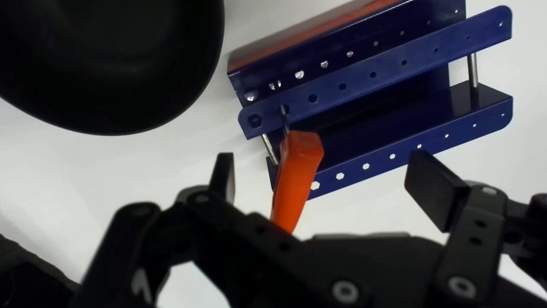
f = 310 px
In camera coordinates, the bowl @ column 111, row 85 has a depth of 11.0 inches.
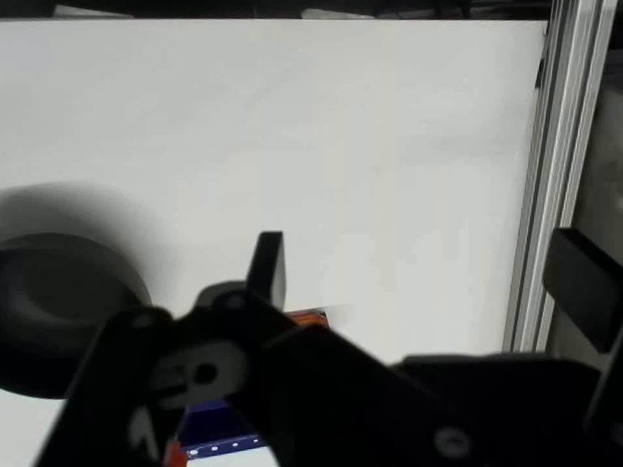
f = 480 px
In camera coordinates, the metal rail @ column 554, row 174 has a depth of 18.1 inches.
